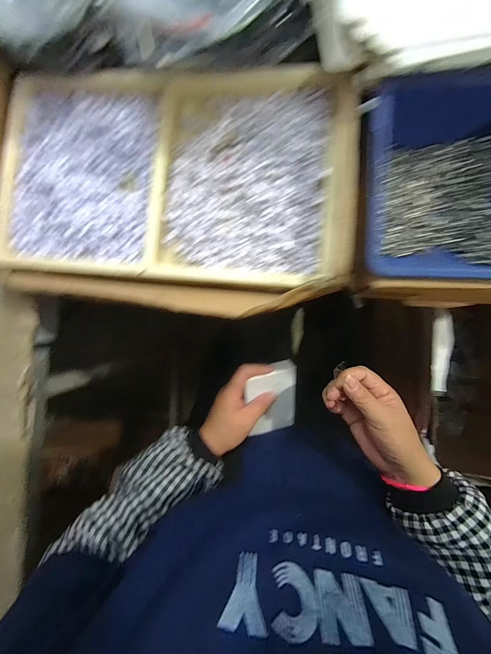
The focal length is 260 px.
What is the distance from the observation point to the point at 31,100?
0.230 m

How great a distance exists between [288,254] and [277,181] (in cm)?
6.7

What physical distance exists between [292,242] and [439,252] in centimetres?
11.8

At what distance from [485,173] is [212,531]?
1.167 feet

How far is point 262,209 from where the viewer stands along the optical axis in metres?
0.222

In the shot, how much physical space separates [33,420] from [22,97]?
33.4 centimetres

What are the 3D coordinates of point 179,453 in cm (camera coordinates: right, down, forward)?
(-7.7, 14.1, 30.4)

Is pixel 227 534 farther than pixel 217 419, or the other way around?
pixel 217 419

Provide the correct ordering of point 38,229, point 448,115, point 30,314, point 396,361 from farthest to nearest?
point 396,361 > point 30,314 > point 38,229 > point 448,115

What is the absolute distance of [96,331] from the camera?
2.779ft

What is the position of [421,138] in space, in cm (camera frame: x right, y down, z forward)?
(15.4, -16.8, 21.8)

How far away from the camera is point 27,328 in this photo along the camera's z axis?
10.68 inches

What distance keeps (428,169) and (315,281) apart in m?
0.142

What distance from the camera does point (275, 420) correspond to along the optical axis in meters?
0.390

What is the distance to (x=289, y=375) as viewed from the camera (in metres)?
0.366

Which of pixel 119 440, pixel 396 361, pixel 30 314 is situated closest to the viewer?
pixel 30 314

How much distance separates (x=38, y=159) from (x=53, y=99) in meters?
0.070

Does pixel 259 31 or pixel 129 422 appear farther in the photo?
pixel 129 422

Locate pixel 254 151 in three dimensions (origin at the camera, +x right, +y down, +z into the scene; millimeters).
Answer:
(8, -164, 225)

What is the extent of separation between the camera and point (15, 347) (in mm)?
276

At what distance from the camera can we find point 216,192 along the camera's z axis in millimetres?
233

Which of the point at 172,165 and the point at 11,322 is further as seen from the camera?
the point at 11,322

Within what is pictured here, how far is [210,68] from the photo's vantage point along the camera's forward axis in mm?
197
